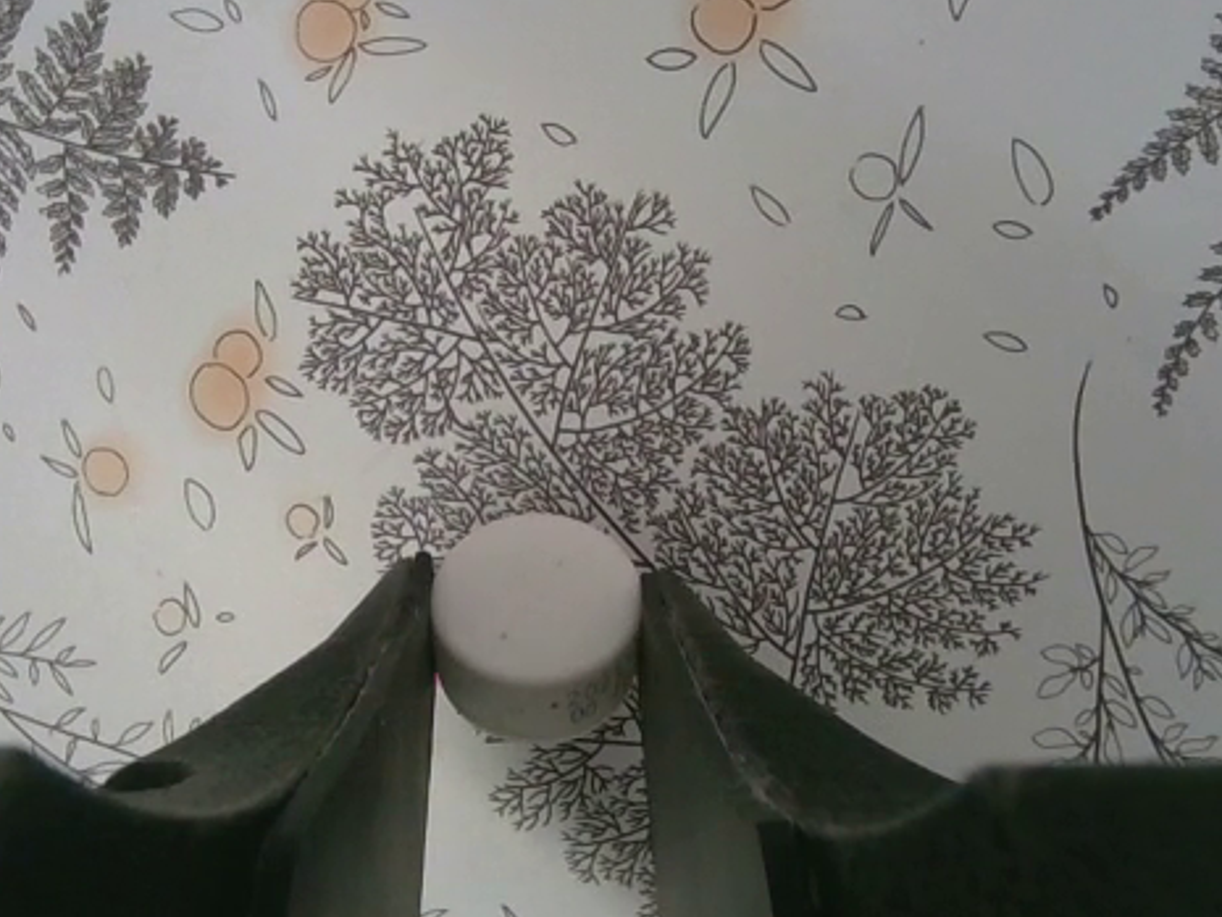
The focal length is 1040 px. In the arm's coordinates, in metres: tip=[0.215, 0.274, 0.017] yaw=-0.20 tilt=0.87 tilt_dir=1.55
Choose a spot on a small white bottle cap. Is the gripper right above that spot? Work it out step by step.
Small white bottle cap: pixel (540, 592)
Going straight down, the gripper lands at: (542, 591)
Offset right in the image ≈ 0.002 m
Offset up in the image ≈ 0.001 m
Image right, in the arm's axes = (cos(yaw), sin(yaw)) = (cos(-0.20), sin(-0.20)) = (0.980, -0.199)
Image up, in the arm's axes = (-sin(yaw), cos(yaw)) = (0.199, 0.980)
Move = offset right * image right + offset up * image up = 0.002 * (0.980, -0.199) + 0.001 * (0.199, 0.980) = (0.002, 0.001) m
New position = tip + move = (0.215, 0.274) + (0.002, 0.001) = (0.217, 0.275) m
Distance to move = sqrt(0.002^2 + 0.001^2) = 0.002 m
Lined up (within 0.02 m)? 0.002 < 0.02, so yes
